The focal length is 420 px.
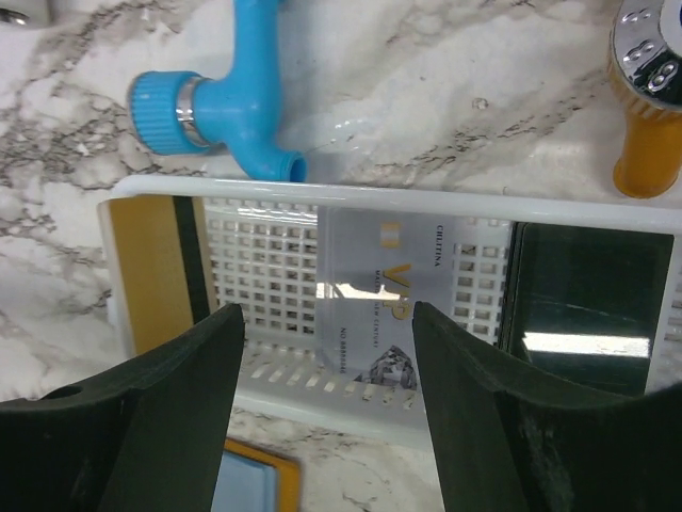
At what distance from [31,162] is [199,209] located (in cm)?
12.9

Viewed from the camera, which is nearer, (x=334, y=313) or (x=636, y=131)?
(x=636, y=131)

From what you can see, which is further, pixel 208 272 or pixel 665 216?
pixel 208 272

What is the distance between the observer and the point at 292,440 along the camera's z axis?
0.25 metres

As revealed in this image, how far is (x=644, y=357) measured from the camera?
0.18m

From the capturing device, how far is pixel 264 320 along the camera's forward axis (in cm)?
23.6

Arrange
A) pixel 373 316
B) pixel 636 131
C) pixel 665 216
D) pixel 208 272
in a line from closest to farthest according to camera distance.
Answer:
pixel 636 131 → pixel 665 216 → pixel 373 316 → pixel 208 272

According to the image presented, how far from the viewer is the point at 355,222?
0.21 metres

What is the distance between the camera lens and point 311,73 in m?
0.20

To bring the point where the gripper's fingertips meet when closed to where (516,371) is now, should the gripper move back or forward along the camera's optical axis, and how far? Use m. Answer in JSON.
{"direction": "back", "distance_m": 0.065}

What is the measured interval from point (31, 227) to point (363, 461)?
0.849 ft

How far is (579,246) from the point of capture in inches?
7.05

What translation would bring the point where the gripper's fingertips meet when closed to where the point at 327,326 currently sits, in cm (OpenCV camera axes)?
(-0.3, 1.7, 7.5)

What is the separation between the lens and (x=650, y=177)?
0.15m

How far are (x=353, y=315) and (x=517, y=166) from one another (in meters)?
0.11

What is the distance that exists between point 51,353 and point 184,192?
0.644 feet

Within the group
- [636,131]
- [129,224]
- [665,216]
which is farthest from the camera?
[129,224]

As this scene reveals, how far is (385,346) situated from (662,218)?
0.436 ft

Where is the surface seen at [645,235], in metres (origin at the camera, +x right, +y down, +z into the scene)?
(0.125, -0.010, 0.172)

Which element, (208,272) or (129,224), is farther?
(208,272)

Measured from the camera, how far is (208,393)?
10.9 centimetres

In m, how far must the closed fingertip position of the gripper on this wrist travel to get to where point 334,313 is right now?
0.07

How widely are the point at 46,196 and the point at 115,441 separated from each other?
26.0cm

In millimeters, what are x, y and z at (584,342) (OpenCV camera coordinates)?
(109, 38, 187)

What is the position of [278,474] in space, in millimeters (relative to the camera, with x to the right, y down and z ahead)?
(-38, 127, 244)

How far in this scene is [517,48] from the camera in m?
0.17

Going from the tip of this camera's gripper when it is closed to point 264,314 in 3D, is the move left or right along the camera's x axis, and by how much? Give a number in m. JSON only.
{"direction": "left", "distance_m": 0.038}
